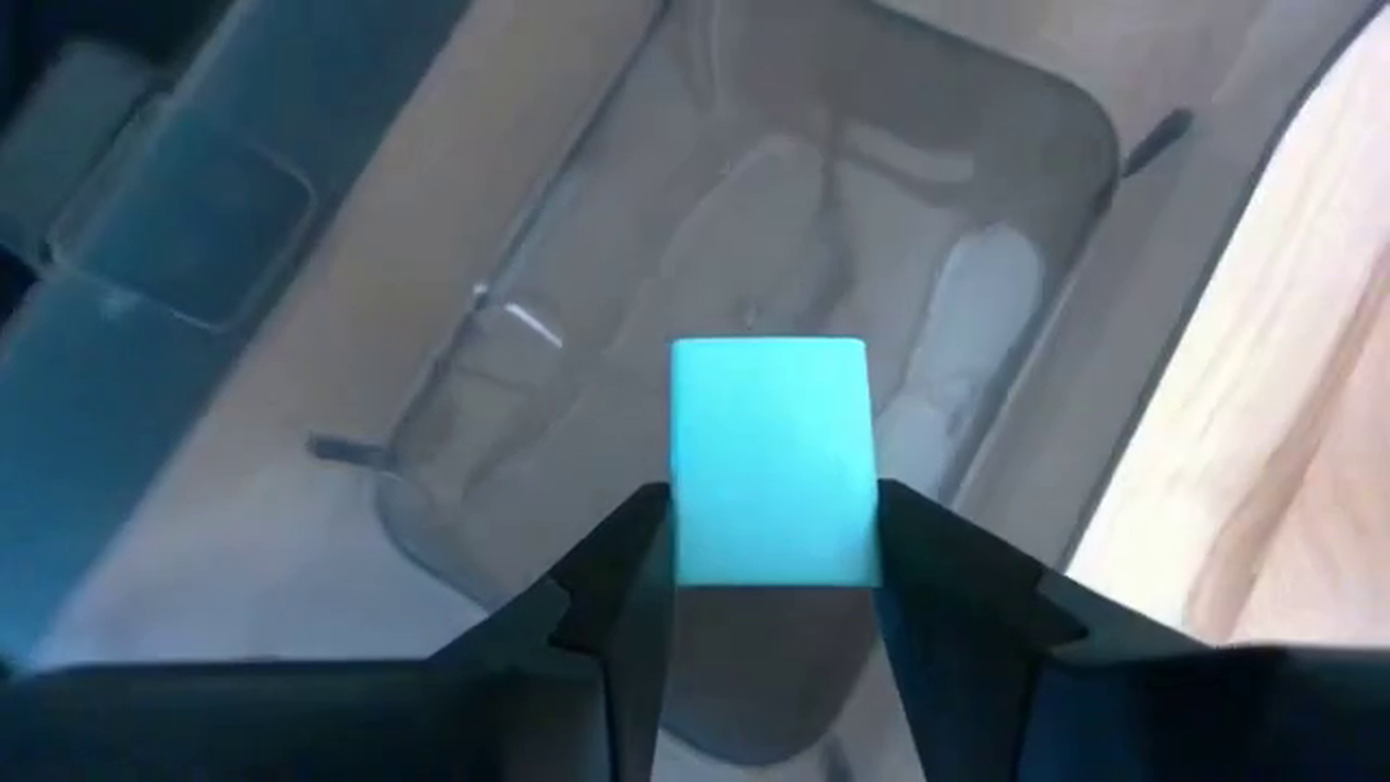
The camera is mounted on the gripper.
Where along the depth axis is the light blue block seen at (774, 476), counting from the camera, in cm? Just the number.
10.0

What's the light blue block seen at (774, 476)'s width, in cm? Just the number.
2.9

